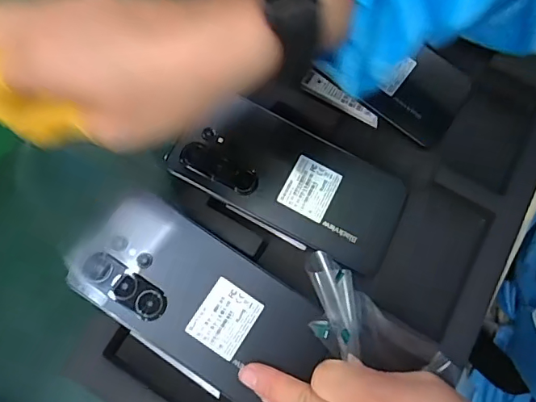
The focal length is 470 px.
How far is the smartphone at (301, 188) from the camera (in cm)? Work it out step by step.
Edge pixels: (174, 146), (384, 256)
Actual span parallel to the image plane: about 17.4 cm
Span in pixels = sqrt((384 - 174)^2 + (256 - 146)^2) = 237 px
Depth = focal length * actual span / span in pixels = 470 * 17.4 / 237 = 34.5 cm
